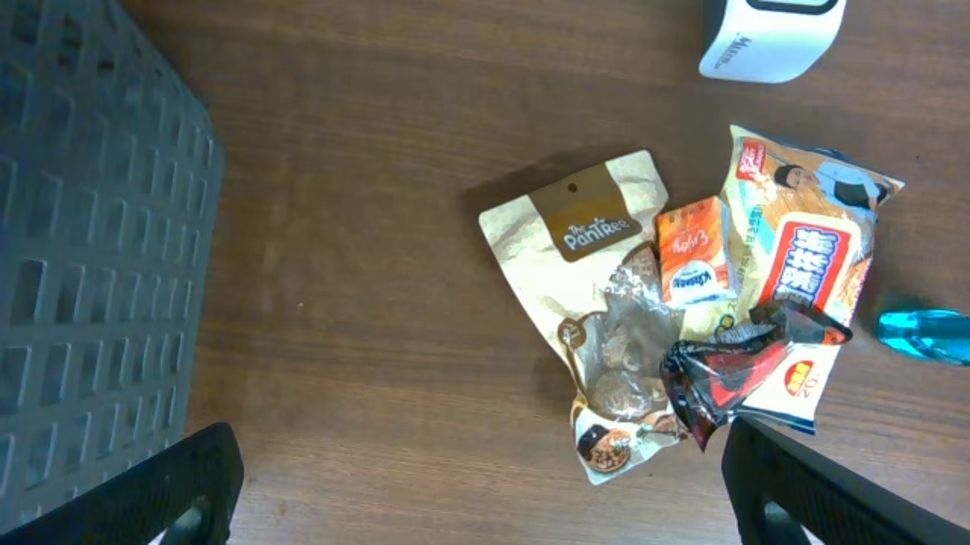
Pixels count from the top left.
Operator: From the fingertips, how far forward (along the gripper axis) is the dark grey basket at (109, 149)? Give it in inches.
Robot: 7.2in
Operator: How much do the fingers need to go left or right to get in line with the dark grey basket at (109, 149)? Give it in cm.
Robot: 19.4cm to the left
